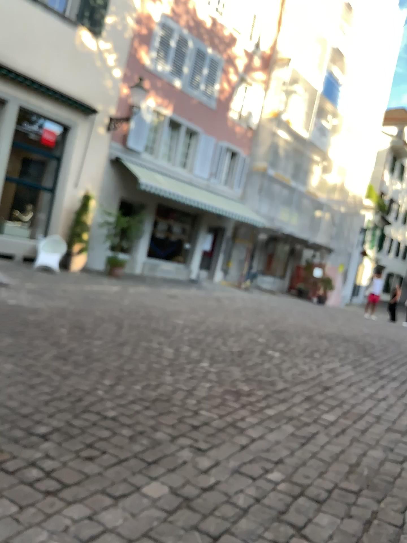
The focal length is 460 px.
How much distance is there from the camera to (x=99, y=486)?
224 cm

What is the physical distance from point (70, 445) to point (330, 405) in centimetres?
246

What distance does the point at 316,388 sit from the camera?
184 inches

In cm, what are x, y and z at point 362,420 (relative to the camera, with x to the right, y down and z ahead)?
(133, 129, 384)

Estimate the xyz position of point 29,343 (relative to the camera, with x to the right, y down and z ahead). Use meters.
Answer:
(-1.77, 0.80, 4.72)

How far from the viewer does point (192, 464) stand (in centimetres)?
259

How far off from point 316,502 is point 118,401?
64.1 inches

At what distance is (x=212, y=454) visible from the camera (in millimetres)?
2764

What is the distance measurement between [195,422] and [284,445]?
0.63 metres

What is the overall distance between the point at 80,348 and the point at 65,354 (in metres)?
0.34

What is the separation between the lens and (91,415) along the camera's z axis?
10.1ft

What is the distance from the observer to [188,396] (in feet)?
12.5

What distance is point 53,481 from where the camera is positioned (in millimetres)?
2223

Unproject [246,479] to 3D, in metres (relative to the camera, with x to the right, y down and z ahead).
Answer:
(0.23, 1.16, 2.50)

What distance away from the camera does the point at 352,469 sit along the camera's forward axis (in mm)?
2850

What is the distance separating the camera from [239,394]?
160 inches
